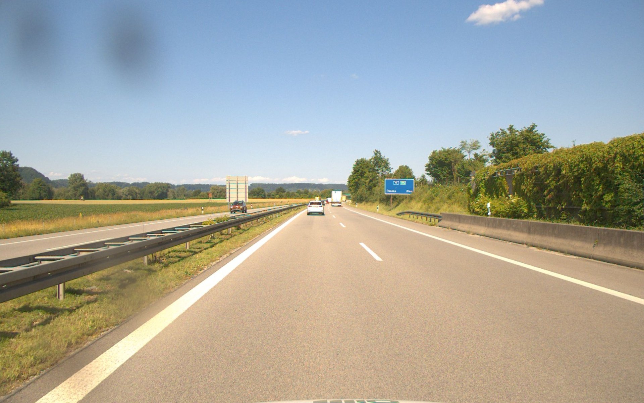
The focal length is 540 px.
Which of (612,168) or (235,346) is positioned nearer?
(235,346)

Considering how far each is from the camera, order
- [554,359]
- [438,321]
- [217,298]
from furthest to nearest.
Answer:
[217,298] → [438,321] → [554,359]

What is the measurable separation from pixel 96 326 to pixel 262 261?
7.30m

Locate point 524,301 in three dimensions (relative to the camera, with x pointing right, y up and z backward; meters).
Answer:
(3.06, -1.52, -8.40)

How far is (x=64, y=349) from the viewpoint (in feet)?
17.6

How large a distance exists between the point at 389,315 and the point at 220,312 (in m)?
2.26

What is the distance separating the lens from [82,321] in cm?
648

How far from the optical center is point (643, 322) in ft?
23.2

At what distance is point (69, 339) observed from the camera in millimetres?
5611

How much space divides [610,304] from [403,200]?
6464 centimetres

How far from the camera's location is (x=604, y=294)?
9233 mm

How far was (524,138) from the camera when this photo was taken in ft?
139

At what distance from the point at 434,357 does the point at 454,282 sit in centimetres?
513

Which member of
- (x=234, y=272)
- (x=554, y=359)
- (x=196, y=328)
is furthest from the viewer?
(x=234, y=272)

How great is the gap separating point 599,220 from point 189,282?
15064 millimetres

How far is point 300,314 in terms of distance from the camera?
727cm

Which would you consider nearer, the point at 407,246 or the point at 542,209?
the point at 407,246

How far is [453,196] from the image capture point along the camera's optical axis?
50.1 metres

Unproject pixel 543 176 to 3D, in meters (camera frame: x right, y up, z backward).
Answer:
(9.20, 0.89, -23.03)

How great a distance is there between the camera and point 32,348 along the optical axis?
17.2ft

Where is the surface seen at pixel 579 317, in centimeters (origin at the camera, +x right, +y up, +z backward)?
(341, -153, -731)

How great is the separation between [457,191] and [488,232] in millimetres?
26049

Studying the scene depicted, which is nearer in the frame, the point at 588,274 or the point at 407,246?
the point at 588,274
